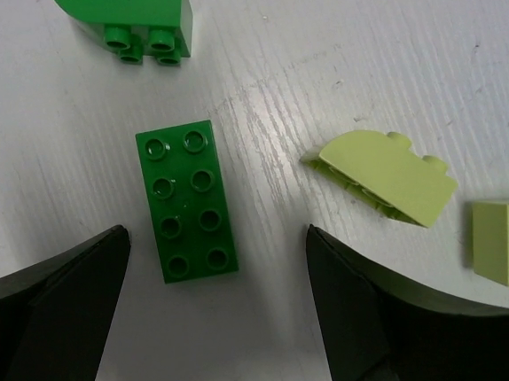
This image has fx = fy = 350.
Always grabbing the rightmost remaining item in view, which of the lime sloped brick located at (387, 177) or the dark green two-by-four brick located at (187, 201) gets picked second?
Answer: the dark green two-by-four brick
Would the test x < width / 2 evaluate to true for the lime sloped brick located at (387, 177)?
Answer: no
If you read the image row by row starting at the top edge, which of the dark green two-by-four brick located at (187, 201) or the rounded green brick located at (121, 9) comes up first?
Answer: the rounded green brick
